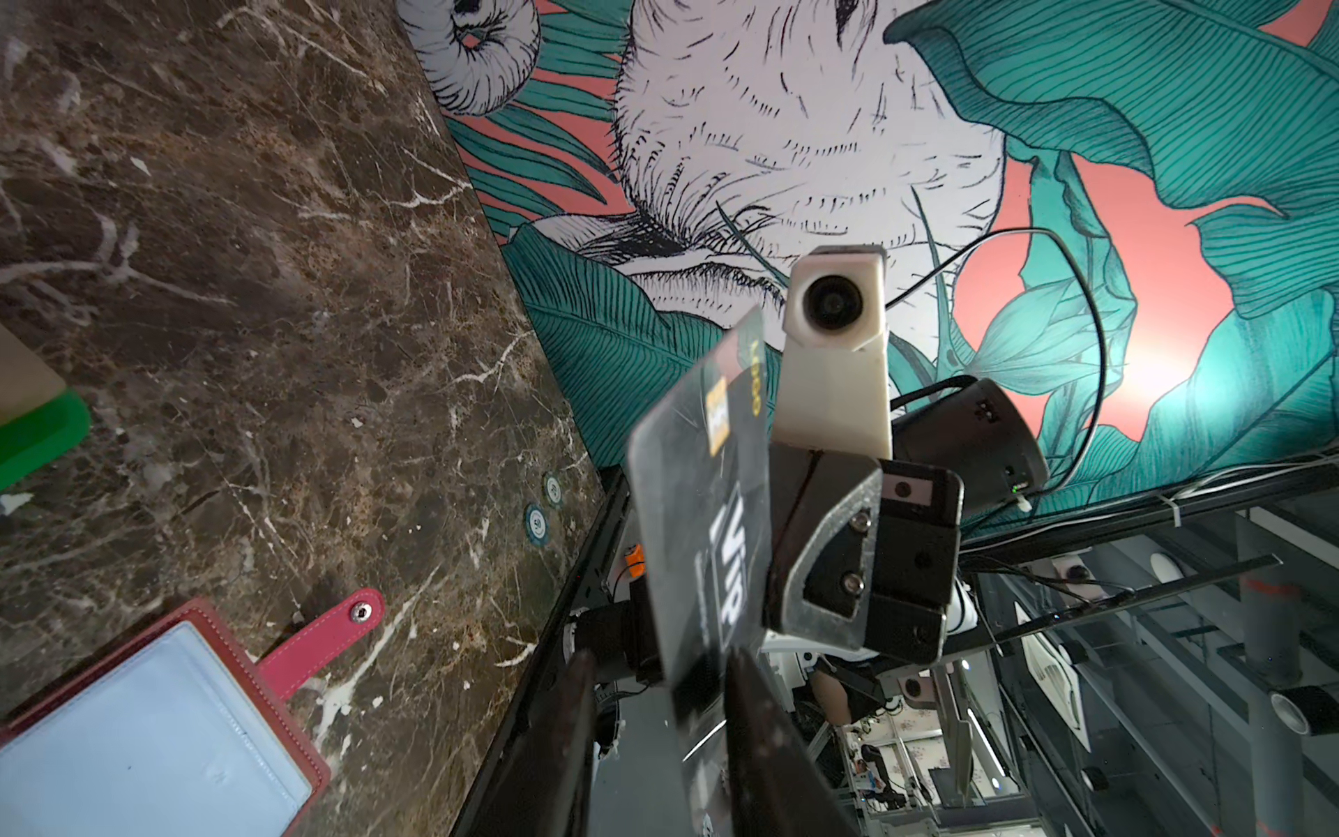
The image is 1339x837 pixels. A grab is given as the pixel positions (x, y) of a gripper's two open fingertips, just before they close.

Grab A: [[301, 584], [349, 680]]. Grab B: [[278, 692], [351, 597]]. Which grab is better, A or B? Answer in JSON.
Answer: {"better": "A", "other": "slips"}

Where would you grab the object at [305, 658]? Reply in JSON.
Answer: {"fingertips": [[300, 600], [342, 672]]}

